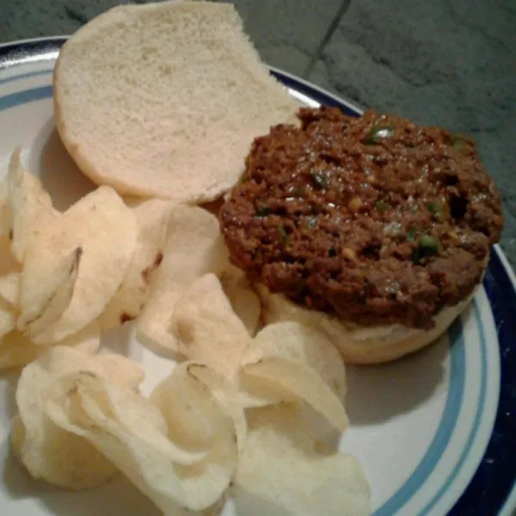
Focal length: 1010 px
Could a parallel gripper set to 200 mm close around the sloppy joe meat patty?
[1] No [2] Yes
2
how far away is the bottom bun half from the camera in this shot
[1] 547 mm [2] 369 mm [3] 809 mm
2
please estimate depth for the sloppy joe meat patty
[1] 201 mm [2] 108 mm [3] 374 mm
3
